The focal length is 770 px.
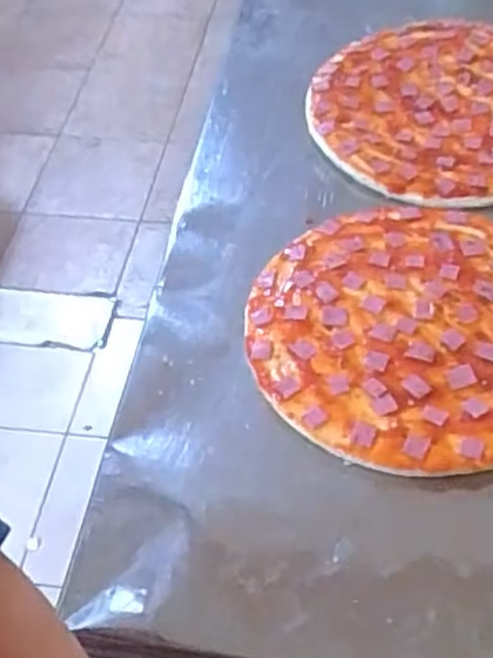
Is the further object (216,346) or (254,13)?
(254,13)

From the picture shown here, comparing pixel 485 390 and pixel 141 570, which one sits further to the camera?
pixel 485 390

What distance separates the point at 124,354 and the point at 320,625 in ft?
4.010

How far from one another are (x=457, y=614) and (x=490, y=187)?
425 millimetres

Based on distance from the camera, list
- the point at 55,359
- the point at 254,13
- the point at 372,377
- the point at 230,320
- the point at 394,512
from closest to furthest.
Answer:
the point at 394,512 < the point at 372,377 < the point at 230,320 < the point at 254,13 < the point at 55,359

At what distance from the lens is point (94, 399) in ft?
5.203

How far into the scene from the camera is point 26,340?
1711 millimetres

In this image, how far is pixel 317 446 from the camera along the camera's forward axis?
570 mm

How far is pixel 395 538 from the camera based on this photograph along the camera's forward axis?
1.703ft

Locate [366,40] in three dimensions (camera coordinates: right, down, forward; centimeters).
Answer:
(13.8, -32.8, 89.3)

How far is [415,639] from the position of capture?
474 mm

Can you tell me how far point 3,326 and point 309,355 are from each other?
1.262 meters

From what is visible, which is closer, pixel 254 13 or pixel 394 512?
pixel 394 512

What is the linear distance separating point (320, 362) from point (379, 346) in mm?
50

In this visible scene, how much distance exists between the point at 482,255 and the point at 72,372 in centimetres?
113.5

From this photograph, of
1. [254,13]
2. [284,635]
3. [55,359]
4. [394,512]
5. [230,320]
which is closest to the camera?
[284,635]

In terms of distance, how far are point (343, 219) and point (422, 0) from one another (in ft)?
1.591

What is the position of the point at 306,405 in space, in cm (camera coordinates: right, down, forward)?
(4.6, 5.9, 58.3)

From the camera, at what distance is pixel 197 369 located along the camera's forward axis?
2.065 feet

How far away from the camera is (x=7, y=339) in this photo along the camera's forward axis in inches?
67.42

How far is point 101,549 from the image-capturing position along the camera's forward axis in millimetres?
528

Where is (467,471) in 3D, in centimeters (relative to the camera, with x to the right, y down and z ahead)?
(15.9, 10.3, 54.1)

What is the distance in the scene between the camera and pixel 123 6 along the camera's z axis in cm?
242.0
